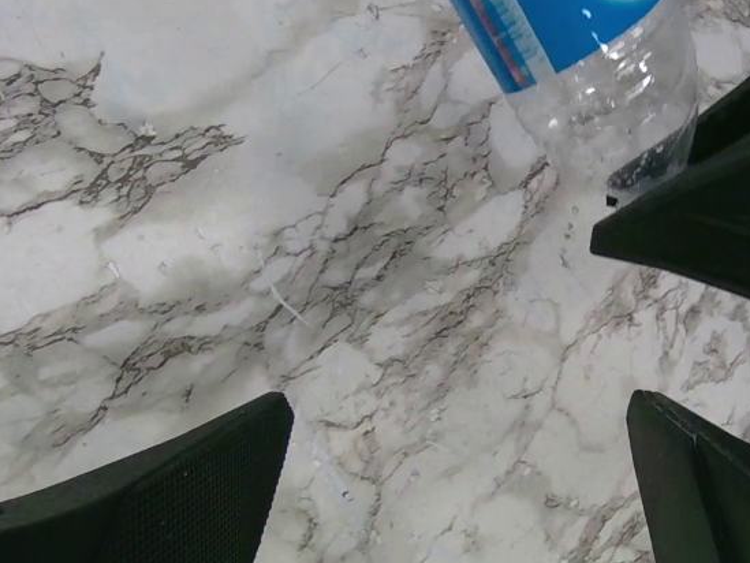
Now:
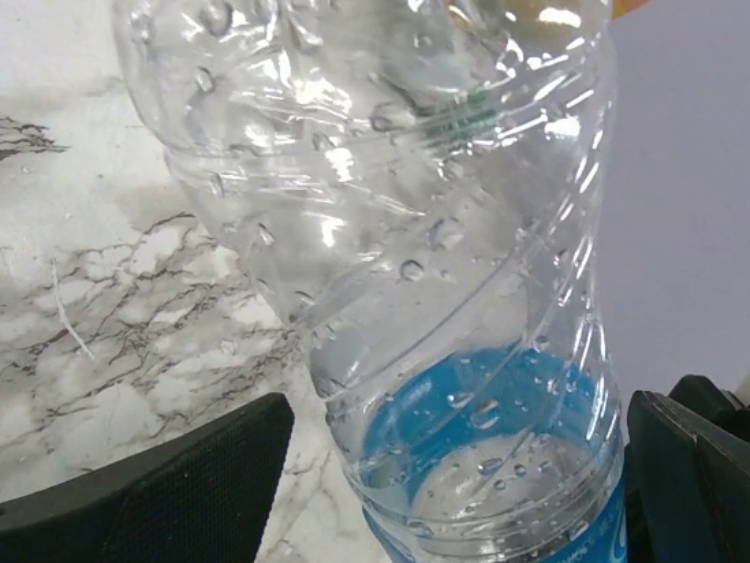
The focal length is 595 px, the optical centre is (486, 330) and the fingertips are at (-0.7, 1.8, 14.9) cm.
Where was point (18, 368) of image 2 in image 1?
[250, 345]
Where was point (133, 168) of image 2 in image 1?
[307, 136]
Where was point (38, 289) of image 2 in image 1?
[250, 274]
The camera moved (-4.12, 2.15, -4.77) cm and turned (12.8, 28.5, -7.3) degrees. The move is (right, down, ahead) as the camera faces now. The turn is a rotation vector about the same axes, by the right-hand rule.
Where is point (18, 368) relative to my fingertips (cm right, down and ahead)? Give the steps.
In image 1: (250, 345)
Lens distortion: small
With the camera's turn undone = (250, 345) rotated by (-12.8, -28.5, 7.3) degrees = (-257, 451)
Shift in x = -257 - 18 = -275 px
Pixels from centre = -257 - 486 = -743 px
Depth = (focal length * move right - pixels from centre * move ahead) / shift = (595 * (-4.12) - (-743) * (-4.77)) / (-275) = (-2451.4 - 3544.11) / (-275) = -5995.51 / (-275) = 21.8 cm
Right of the camera ≈ -17.4 cm
Down from the camera ≈ 1.4 cm
Offset = (right, down, depth) - fingertips = (-17.4, 1.4, 21.8) - (-0.7, 1.8, 14.9) = (-16.7, -0.4, 6.9) cm
Would closing now pinch that exact spot? no
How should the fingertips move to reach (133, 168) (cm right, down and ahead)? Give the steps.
In image 1: (307, 136)
Lens distortion: small
With the camera's turn undone = (307, 136) rotated by (-12.8, -28.5, 7.3) degrees = (-56, 190)
Shift in x = -56 - 133 = -189 px
Pixels from centre = -56 - 486 = -542 px
Depth = (focal length * move right - pixels from centre * move ahead) / shift = (595 * (-4.12) - (-542) * (-4.77)) / (-189) = (-2451.4 - 2585.34) / (-189) = -5036.74 / (-189) = 26.6 cm
Right of the camera ≈ -15.9 cm
Down from the camera ≈ -7.3 cm
Offset = (right, down, depth) - fingertips = (-15.9, -7.3, 26.6) - (-0.7, 1.8, 14.9) = (-15.2, -9.1, 11.7) cm
Would closing now pinch that exact spot? no
